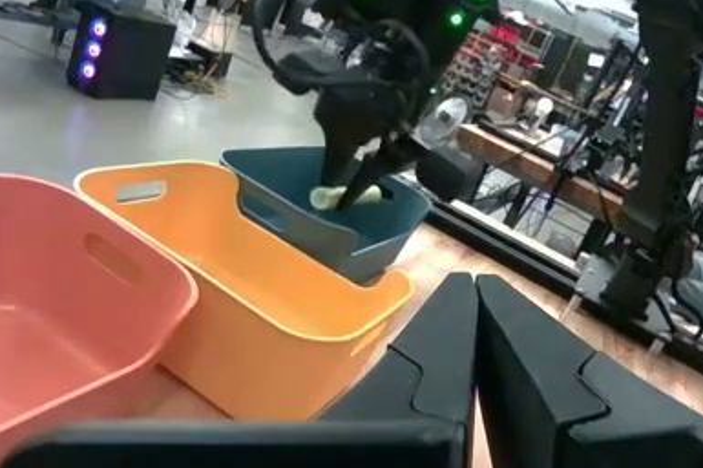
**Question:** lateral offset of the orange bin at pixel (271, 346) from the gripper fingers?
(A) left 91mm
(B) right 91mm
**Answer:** (A)

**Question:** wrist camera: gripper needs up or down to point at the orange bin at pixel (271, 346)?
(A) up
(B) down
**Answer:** (B)

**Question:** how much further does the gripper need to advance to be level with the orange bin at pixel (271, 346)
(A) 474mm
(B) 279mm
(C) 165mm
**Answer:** (C)

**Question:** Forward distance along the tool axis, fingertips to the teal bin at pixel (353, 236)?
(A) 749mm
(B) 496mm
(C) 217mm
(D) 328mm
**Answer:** (D)

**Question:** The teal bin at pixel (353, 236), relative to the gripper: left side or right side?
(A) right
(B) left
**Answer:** (B)

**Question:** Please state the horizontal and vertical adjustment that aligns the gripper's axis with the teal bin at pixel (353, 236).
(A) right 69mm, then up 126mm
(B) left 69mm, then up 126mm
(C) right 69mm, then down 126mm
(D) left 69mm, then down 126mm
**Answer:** (D)

